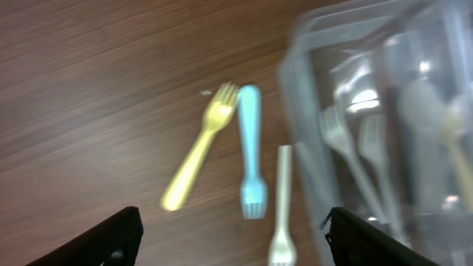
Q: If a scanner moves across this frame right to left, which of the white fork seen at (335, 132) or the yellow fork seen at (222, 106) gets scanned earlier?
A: the white fork
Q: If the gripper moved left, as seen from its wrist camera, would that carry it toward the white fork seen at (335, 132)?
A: no
